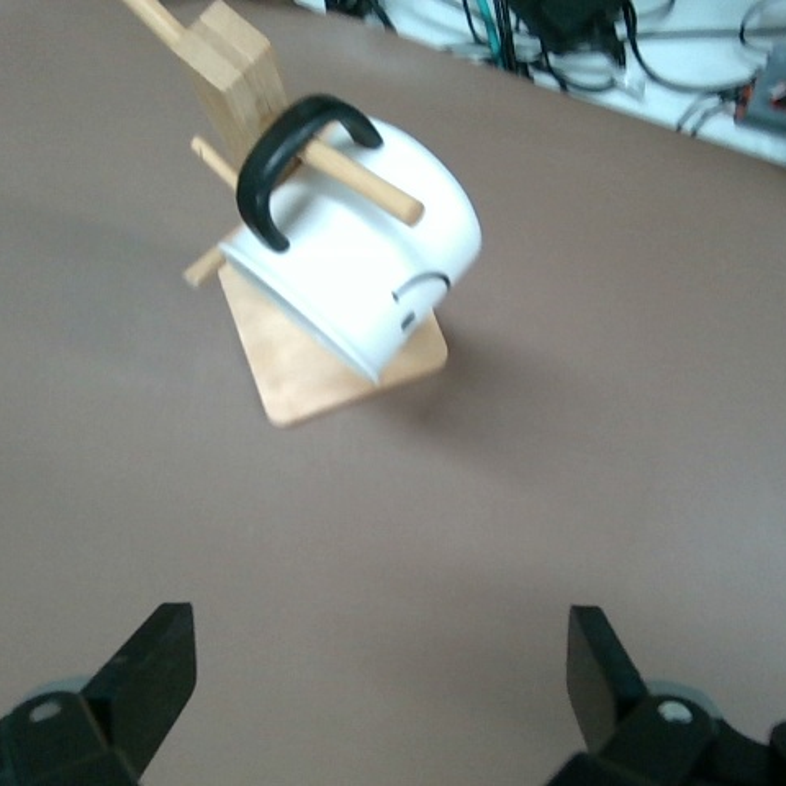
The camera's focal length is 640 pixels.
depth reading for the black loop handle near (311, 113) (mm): 228
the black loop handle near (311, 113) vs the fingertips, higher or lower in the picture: higher
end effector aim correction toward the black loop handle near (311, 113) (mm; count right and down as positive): (-29, -159)
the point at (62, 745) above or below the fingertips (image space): below
